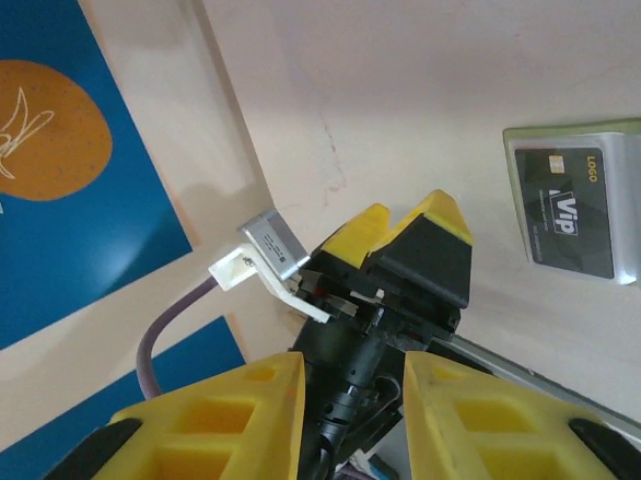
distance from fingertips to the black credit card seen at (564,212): 22.2 cm
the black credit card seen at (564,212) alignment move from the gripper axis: 13.3 cm right / 4.5 cm down
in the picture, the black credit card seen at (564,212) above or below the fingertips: above
